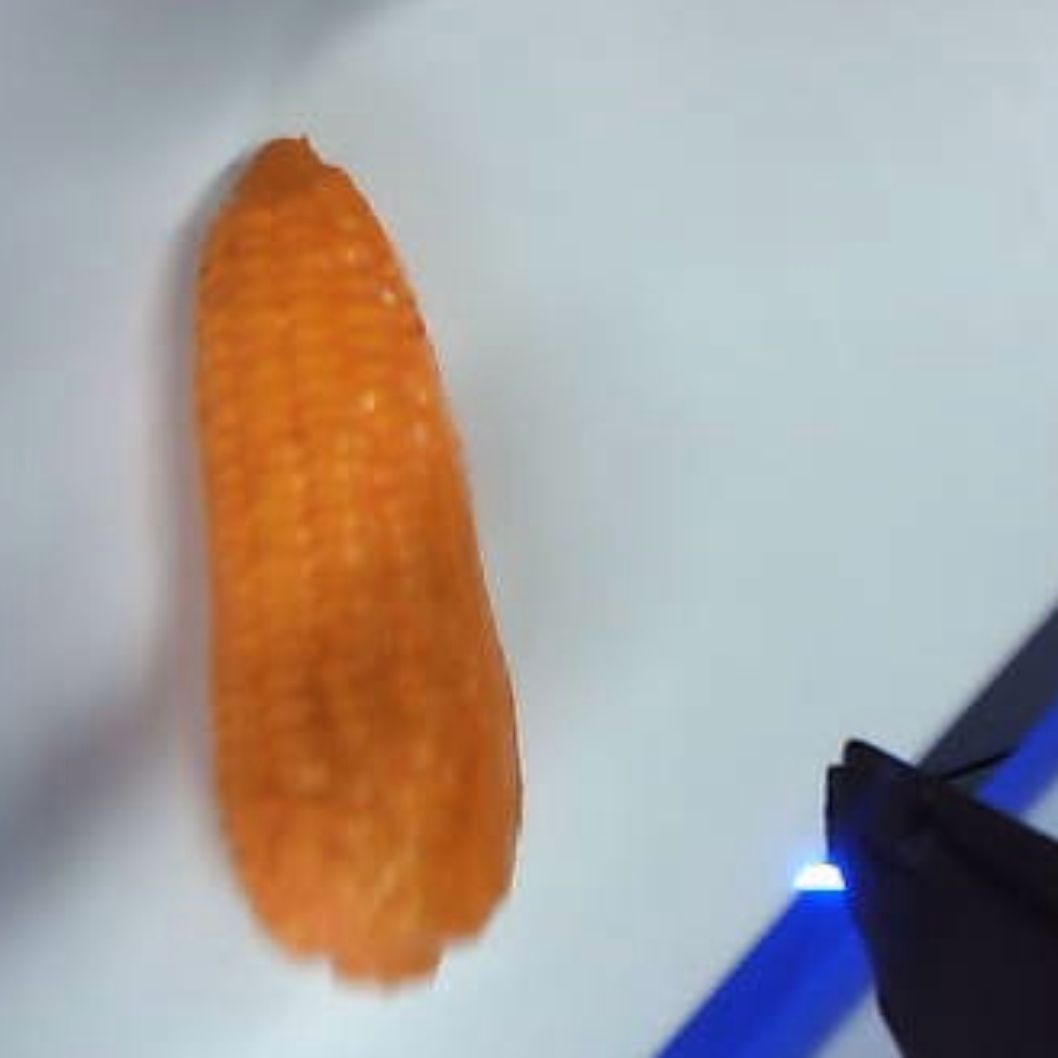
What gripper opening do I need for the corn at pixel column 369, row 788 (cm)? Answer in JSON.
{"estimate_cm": 4.2}
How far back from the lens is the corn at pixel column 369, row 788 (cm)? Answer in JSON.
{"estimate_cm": 21.1}
